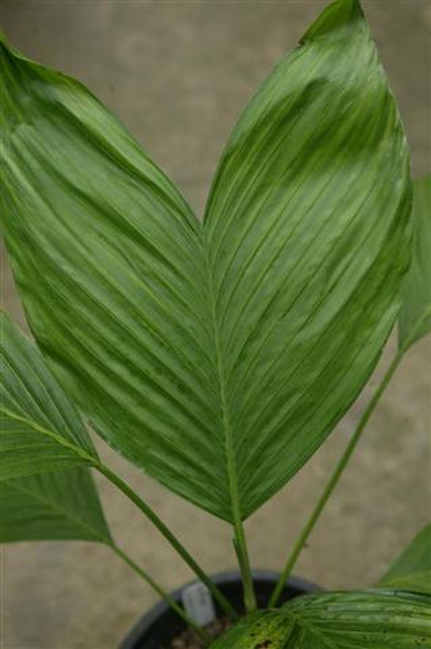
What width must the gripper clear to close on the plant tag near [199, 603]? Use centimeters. 1.9
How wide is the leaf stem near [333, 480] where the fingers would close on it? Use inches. 0.2
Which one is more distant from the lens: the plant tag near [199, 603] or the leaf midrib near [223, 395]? plant tag
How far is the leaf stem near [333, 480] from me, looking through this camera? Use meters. 0.822
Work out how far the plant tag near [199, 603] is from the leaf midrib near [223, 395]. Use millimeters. 278
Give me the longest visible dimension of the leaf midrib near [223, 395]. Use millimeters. 154
